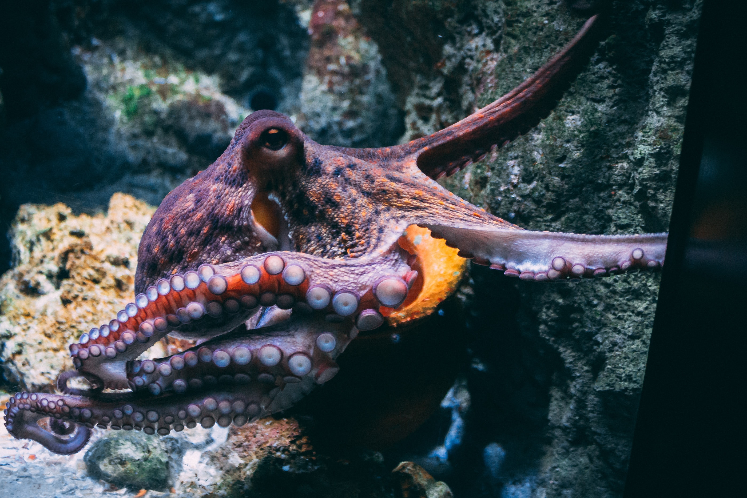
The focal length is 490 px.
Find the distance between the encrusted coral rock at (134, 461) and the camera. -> 459 millimetres
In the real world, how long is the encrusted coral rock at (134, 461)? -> 90 millimetres
